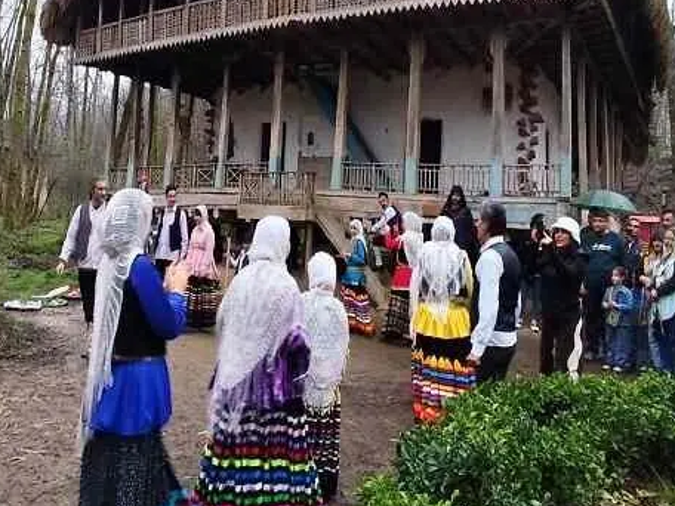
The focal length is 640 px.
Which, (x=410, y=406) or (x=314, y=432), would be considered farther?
(x=410, y=406)

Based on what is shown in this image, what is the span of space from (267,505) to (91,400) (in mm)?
1097

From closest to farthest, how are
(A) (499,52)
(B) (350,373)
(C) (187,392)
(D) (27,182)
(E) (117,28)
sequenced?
1. (C) (187,392)
2. (B) (350,373)
3. (A) (499,52)
4. (E) (117,28)
5. (D) (27,182)

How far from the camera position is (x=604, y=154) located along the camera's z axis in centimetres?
1832

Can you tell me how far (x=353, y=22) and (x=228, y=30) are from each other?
107 inches

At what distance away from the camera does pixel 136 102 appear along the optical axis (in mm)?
16560

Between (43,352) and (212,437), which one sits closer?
(212,437)

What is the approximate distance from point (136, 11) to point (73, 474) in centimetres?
1525

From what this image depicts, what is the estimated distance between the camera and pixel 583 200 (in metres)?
10.7

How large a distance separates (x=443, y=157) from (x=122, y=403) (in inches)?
519

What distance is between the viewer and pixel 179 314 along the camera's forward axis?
2735 mm

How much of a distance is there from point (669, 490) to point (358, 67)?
1289 cm

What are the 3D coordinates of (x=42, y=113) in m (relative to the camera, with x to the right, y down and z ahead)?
(-9.87, -4.66, 20.28)

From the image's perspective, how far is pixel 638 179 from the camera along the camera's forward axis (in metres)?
26.1

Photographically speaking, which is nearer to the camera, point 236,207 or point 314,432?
point 314,432

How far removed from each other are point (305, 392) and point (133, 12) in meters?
16.0

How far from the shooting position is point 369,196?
1168cm

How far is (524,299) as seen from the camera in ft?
35.6

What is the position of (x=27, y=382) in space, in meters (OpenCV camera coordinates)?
(-3.00, 1.24, 6.05)

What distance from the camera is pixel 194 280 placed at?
848cm

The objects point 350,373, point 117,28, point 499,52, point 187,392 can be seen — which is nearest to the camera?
point 187,392

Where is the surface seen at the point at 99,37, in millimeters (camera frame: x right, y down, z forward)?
(-6014, -5440, 15353)

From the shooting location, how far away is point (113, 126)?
16772 millimetres
